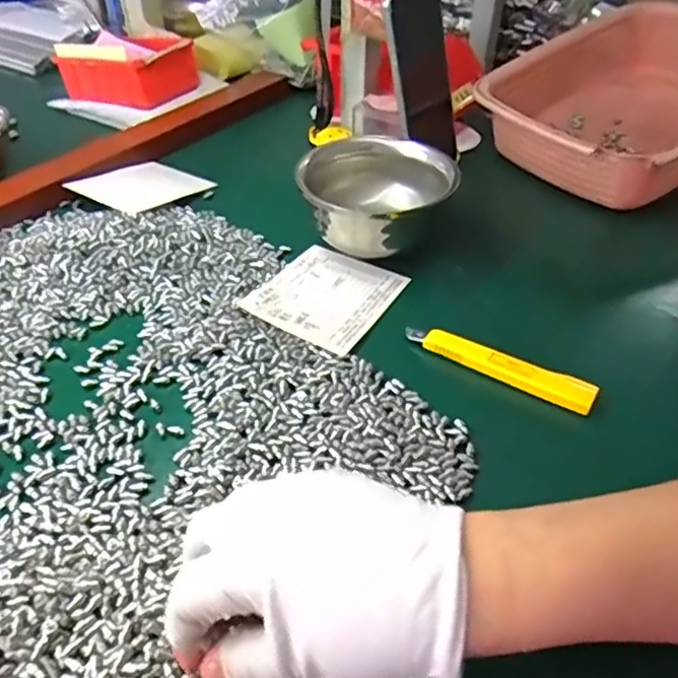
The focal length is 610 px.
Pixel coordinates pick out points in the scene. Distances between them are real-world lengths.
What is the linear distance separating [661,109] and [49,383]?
72.3 cm

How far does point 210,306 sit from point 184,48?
1.265 ft

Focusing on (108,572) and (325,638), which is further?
(108,572)

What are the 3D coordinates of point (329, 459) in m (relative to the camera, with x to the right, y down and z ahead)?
(-0.006, 0.069, 0.354)

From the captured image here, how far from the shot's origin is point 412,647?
213 millimetres

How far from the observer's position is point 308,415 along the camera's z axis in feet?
1.239

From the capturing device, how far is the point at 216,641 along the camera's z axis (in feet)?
0.813

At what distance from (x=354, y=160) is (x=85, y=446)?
30.4 centimetres

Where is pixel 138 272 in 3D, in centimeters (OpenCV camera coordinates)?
(-15.5, -5.1, 47.5)

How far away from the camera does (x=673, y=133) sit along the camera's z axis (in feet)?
2.418

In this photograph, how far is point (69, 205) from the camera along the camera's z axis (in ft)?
1.862

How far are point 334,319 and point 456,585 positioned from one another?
0.828 ft

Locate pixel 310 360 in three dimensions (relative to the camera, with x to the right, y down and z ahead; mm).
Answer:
(-19, 15, 412)

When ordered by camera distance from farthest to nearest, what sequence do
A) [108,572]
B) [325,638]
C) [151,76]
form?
[151,76]
[108,572]
[325,638]

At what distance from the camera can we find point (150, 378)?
15.92 inches

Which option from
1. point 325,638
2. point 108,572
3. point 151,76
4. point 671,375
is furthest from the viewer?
point 151,76

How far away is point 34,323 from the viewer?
1.451 feet

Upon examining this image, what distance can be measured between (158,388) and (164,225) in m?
0.172

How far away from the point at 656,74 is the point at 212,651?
29.60 inches

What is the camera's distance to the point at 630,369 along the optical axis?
415 millimetres

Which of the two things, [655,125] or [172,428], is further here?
[655,125]

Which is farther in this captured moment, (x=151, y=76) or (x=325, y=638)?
(x=151, y=76)

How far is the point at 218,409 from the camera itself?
14.95 inches
